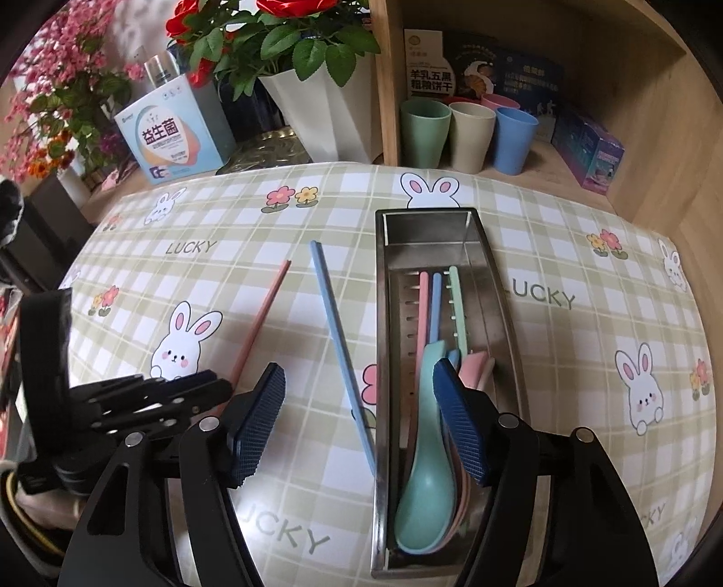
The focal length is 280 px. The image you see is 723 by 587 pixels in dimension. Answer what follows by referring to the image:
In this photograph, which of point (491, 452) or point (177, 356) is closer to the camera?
point (491, 452)

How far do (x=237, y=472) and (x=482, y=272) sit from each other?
0.22 m

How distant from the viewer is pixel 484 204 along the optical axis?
0.30 m

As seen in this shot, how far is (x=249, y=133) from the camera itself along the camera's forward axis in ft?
1.76

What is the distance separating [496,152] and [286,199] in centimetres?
33.2

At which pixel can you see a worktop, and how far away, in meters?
(564, 361), 0.188 meters

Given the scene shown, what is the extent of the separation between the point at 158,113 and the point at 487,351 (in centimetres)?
68.5

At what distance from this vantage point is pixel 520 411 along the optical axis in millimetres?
141

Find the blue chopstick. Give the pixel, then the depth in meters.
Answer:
[341,352], 0.220 meters

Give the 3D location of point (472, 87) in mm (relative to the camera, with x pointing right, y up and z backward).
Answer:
(208, 382, -361)

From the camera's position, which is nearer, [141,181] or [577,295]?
[577,295]

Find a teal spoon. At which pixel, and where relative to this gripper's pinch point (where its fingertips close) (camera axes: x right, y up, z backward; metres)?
(424,478), offset (0.039, -0.070, -0.009)

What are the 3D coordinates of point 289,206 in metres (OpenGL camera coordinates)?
(-0.086, 0.119, -0.335)

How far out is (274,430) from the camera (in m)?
0.19

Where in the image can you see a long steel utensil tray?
[492,289]

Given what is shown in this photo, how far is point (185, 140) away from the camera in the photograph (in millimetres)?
431

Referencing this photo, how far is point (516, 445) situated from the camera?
0.06 m

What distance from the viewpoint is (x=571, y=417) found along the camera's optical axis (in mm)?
161

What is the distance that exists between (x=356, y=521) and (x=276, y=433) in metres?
0.09

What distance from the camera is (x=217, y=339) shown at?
239 millimetres
